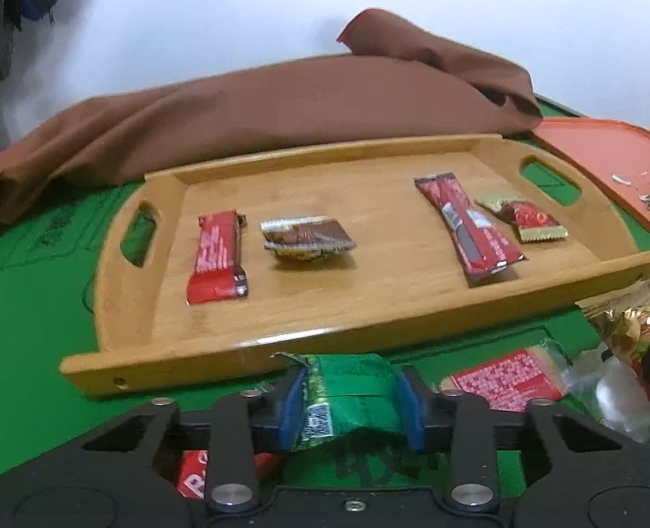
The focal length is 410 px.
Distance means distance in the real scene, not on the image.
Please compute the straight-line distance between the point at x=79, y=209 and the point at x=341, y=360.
38.8 cm
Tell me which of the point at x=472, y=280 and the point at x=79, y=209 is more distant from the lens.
the point at x=79, y=209
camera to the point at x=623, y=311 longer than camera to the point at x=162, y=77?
no
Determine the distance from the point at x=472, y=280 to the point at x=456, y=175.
16.7 cm
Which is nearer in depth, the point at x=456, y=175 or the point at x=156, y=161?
the point at x=456, y=175
